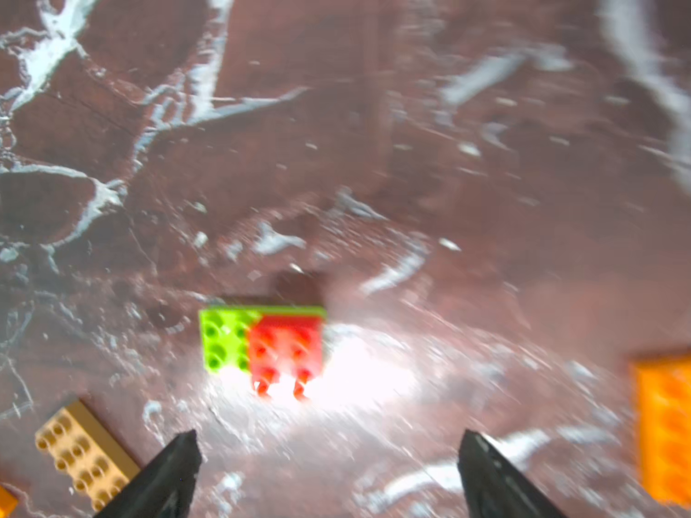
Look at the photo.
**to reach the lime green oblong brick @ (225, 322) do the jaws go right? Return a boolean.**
False

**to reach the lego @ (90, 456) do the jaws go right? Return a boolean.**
False

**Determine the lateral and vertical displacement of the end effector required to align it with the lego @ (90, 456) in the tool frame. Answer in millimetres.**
Left by 144 millimetres, then down by 90 millimetres.

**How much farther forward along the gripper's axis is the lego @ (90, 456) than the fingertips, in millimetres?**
~57 millimetres.

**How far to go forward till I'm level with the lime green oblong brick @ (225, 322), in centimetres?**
~6.7 centimetres.

